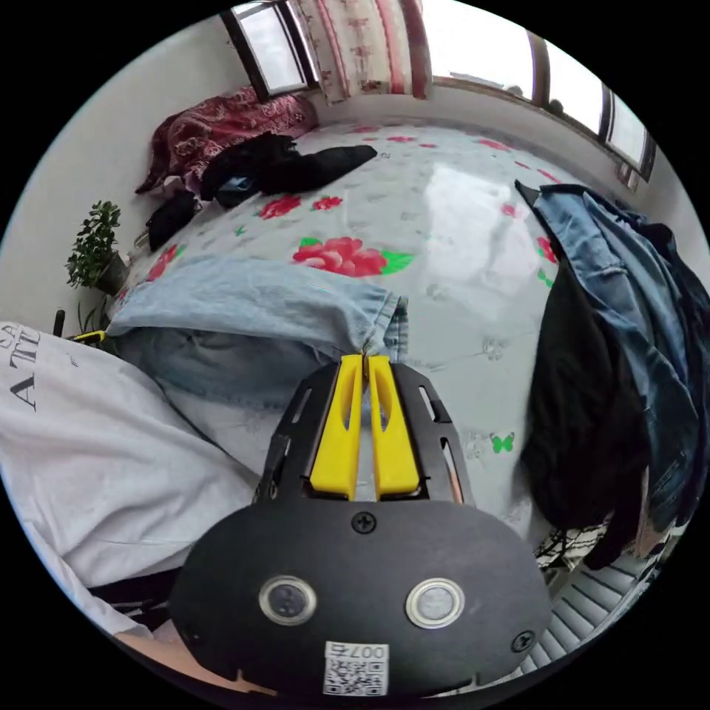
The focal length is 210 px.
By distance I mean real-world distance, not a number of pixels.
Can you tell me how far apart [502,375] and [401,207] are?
506 millimetres

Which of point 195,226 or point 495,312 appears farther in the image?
point 195,226

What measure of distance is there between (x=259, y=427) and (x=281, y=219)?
613mm

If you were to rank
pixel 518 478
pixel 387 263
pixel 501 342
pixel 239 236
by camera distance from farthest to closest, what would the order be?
pixel 239 236 → pixel 387 263 → pixel 501 342 → pixel 518 478

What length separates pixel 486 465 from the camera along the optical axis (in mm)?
256

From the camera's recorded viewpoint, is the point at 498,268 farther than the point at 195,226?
No

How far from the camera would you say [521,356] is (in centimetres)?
30.4

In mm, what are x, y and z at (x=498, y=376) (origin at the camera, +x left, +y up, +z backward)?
(-234, -20, -301)

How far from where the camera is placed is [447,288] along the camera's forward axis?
36.8 centimetres

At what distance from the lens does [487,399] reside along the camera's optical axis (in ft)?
0.956

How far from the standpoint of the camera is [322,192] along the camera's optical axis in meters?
0.579

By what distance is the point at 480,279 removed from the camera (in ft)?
1.210

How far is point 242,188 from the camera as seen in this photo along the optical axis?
62.9cm

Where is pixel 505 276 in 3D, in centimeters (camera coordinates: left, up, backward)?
(-32.3, 18.8, -36.5)

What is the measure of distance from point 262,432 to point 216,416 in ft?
0.385

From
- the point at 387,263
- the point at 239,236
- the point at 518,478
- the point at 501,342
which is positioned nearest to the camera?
the point at 518,478

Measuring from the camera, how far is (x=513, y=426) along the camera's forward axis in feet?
0.882

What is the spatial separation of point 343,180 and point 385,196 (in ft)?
0.756

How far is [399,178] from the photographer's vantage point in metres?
0.560

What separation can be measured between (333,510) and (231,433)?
1.223ft

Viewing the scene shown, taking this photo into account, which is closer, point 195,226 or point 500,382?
point 500,382

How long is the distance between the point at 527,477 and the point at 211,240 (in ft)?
3.635

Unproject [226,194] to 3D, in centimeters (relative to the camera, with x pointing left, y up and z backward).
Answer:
(56.2, 73.2, -62.1)
